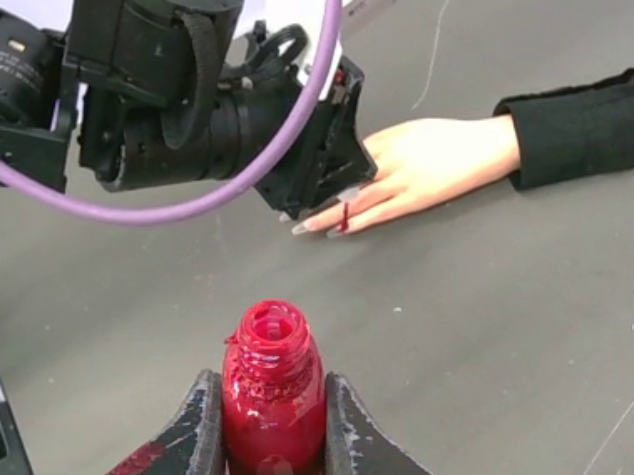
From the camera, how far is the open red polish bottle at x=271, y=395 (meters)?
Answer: 0.116 m, roughly.
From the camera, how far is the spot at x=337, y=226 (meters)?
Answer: 0.540 m, roughly.
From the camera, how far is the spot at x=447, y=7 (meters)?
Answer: 0.717 m, roughly.
